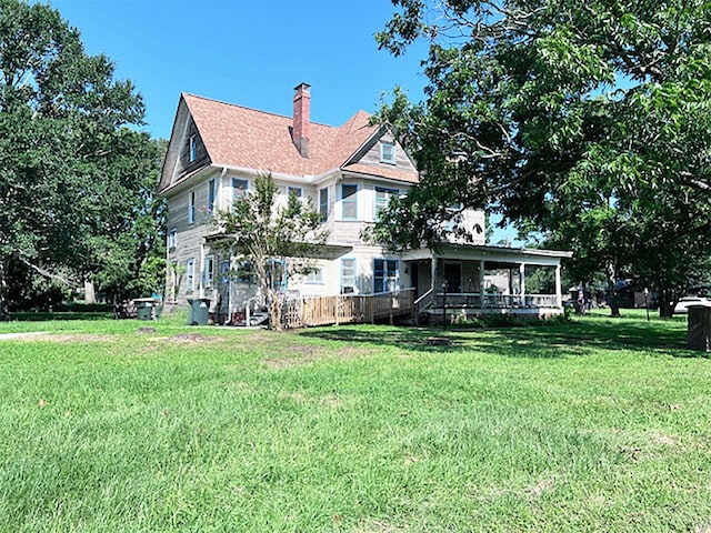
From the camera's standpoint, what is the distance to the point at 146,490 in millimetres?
2934

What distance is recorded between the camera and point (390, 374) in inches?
271

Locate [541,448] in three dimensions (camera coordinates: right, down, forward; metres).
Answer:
(1.39, 1.35, 3.79)

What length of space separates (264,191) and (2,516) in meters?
13.4

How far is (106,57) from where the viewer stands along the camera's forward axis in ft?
92.6

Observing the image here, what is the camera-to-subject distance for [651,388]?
6254mm

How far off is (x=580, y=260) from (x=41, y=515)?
880 inches

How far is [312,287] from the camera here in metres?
20.0

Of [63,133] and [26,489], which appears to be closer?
[26,489]

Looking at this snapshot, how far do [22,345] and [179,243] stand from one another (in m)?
14.3

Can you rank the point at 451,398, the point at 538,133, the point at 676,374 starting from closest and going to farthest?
the point at 451,398, the point at 676,374, the point at 538,133

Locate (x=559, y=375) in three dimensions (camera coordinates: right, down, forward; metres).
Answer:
(2.84, 1.52, 7.07)

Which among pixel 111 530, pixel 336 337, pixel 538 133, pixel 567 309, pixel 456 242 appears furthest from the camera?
pixel 567 309

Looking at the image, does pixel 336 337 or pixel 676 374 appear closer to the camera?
pixel 676 374

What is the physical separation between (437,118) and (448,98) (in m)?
0.53

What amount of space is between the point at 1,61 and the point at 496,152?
26258 millimetres

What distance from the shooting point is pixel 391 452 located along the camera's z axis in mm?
3666

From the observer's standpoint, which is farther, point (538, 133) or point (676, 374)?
point (538, 133)

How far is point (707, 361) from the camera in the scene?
884 centimetres

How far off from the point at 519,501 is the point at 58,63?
31.2 m

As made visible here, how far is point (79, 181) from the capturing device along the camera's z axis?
76.3 feet

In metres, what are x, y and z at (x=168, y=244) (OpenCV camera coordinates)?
(-9.53, -1.10, 25.83)

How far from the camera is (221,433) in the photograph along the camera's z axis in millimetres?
4023
